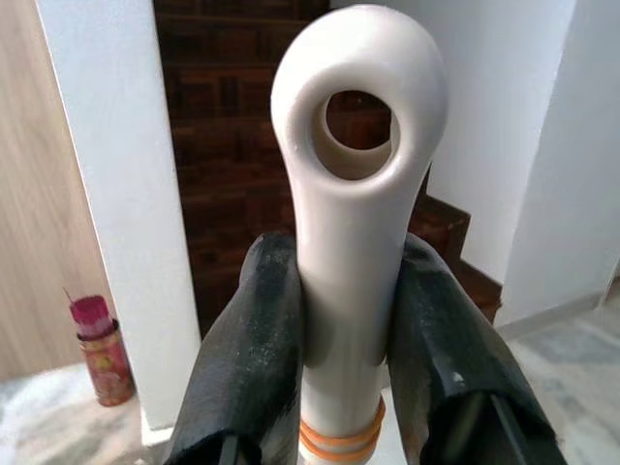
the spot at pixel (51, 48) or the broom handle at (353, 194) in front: the broom handle at (353, 194)
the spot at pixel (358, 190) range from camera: 6.3cm
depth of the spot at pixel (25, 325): 107.8cm
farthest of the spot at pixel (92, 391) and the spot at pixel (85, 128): the spot at pixel (92, 391)
